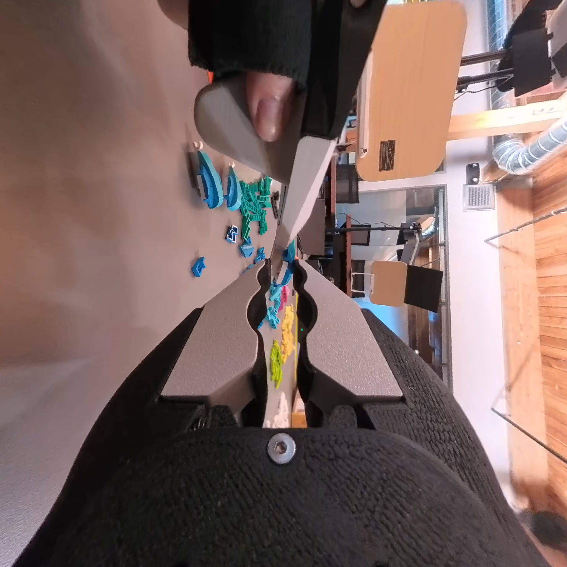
How far off is point (94, 79) from point (160, 368)? Give it in centimetres. Just the number.
12.8
How far off is point (38, 264) from point (163, 264)? Give it in centimetres. Just the number.
6.2
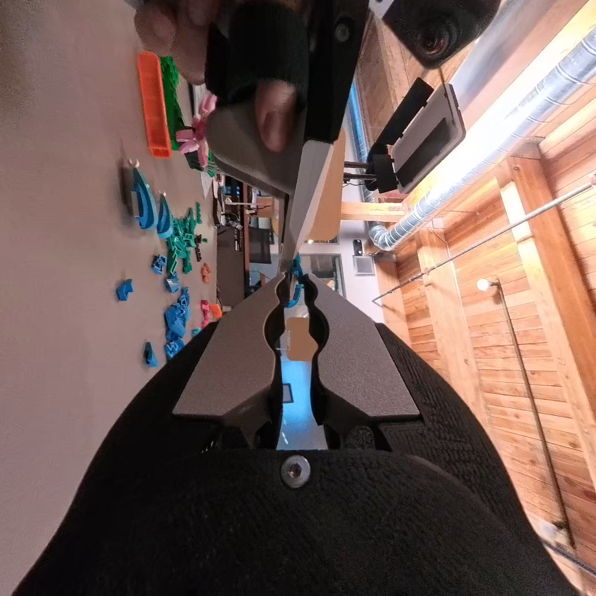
How far off is point (384, 187) from point (493, 349)? Give it in centimetres. Just the number.
285.4
How far off is point (580, 105) from point (503, 193)? Give it in centimetres. Just the number.
77.9
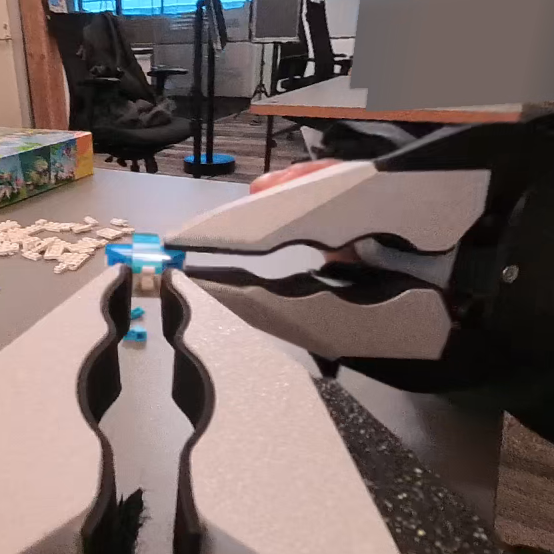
How far off is point (164, 481) from point (66, 341)? Give it in centimetres. Just the number.
16.4
How far off is point (137, 203) from point (291, 303)? Give it in centimetres. Just the number.
53.7
